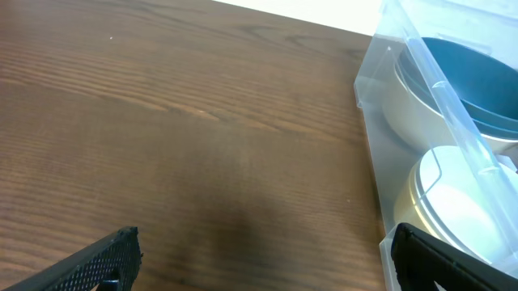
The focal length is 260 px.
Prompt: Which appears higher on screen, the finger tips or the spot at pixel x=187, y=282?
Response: the finger tips

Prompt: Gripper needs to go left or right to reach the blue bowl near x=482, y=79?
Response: right

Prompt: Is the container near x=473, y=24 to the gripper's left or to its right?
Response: right

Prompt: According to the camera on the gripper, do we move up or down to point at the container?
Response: up

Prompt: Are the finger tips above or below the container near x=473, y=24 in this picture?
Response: below

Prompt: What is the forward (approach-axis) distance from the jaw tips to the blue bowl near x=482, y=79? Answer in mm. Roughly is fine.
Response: 286

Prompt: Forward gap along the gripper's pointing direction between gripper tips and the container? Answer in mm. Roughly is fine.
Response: 327

